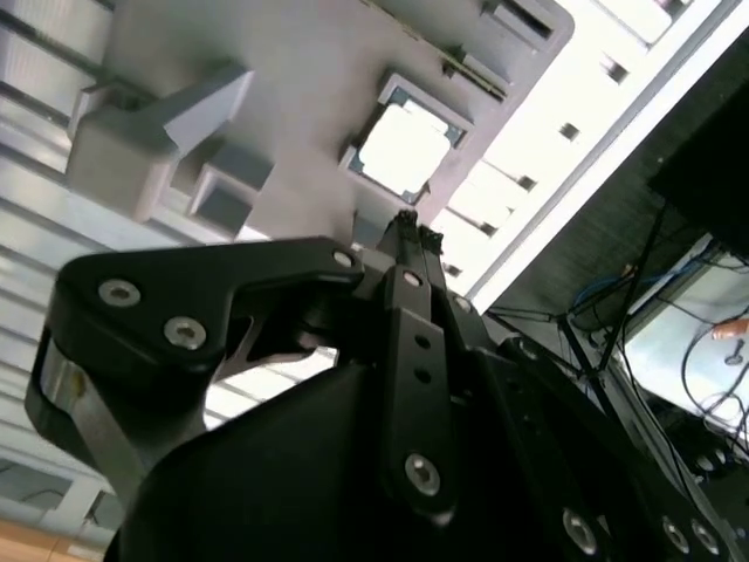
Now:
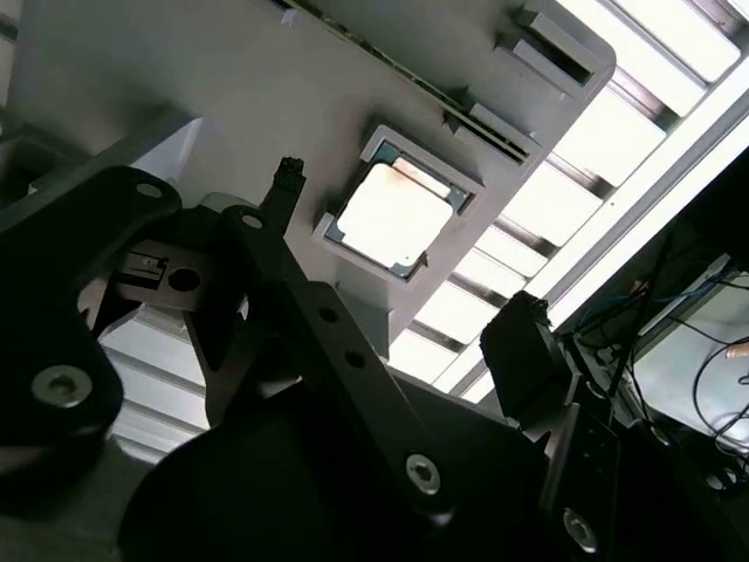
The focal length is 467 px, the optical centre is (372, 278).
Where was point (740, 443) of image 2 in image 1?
[727, 422]
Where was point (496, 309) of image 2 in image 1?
[487, 237]
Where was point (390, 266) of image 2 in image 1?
[400, 193]
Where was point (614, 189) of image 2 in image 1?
[579, 131]
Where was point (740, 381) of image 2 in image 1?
[726, 361]
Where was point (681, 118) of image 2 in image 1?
[629, 73]
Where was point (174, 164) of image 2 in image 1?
[231, 108]
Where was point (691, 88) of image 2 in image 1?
[635, 48]
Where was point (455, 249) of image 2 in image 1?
[452, 180]
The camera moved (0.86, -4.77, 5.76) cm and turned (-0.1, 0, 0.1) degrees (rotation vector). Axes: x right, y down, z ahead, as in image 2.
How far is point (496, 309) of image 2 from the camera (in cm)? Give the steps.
Same point in image 1: (487, 237)
Lens distortion: small
Corrected for the turn = (487, 237) rotated by (0.1, 0, -0.1) degrees = (487, 236)
Shift in y = 236 - 309 = -73 px
Pixels from centre = 236 - 278 = -42 px
Depth = (focal length * move down - pixels from centre * move ahead) / shift = (467 * (-4.77) - (-42) * 5.76) / (-73) = (-2227.59 - (-241.92)) / (-73) = -1985.67 / (-73) = 27.2 cm
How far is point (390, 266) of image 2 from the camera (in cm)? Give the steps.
Same point in image 1: (400, 193)
Lens distortion: small
Corrected for the turn = (400, 193) rotated by (0.1, 0, -0.1) degrees = (400, 192)
Shift in y = 192 - 266 = -74 px
Pixels from centre = 192 - 278 = -86 px
Depth = (focal length * move down - pixels from centre * move ahead) / shift = (467 * (-4.77) - (-86) * 5.76) / (-74) = (-2227.59 - (-495.36)) / (-74) = -1732.23 / (-74) = 23.4 cm
